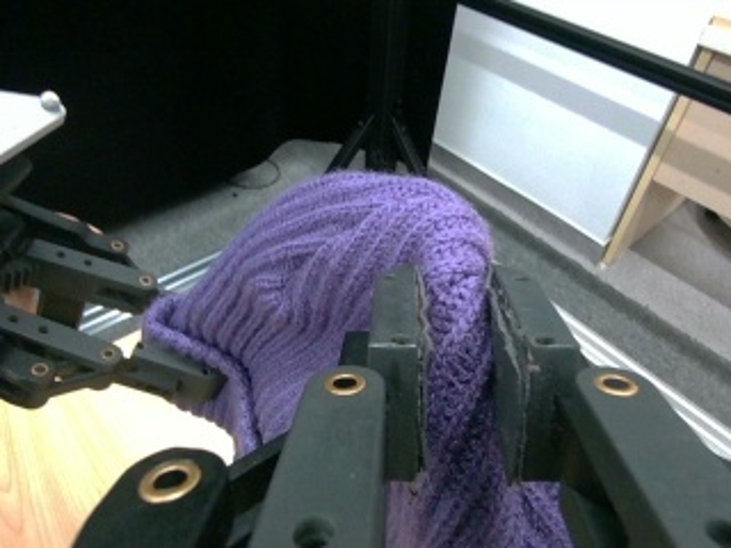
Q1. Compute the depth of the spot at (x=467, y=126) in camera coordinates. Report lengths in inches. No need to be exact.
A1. 66 inches

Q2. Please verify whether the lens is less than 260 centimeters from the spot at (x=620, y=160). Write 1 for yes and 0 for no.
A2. 1

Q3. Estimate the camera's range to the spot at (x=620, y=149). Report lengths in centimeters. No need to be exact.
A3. 127 centimeters

